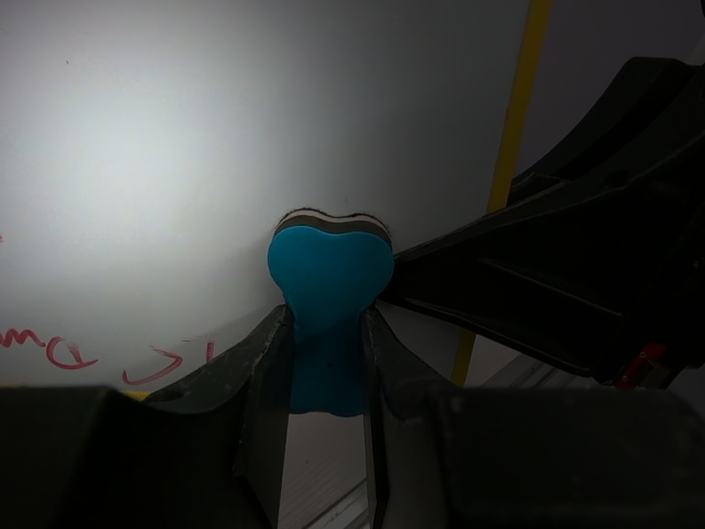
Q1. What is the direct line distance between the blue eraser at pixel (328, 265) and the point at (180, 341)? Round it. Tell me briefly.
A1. It comes to 7 centimeters.

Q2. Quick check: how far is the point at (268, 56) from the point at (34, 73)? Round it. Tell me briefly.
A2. Just about 6 centimeters.

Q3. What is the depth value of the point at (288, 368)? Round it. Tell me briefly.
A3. Roughly 13 centimeters.

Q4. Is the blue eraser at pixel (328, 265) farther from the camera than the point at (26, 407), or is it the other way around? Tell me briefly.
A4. The blue eraser at pixel (328, 265).

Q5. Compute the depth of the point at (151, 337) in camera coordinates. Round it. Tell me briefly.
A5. Depth: 16 centimeters.

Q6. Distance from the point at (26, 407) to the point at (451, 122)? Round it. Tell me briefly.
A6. About 12 centimeters.

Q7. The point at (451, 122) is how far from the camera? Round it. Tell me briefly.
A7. About 13 centimeters.

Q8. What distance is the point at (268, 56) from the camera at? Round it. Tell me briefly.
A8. Somewhere near 12 centimeters.

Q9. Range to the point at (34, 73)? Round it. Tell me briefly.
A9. Roughly 12 centimeters.

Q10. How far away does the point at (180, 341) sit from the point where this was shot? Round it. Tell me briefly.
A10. 16 centimeters.

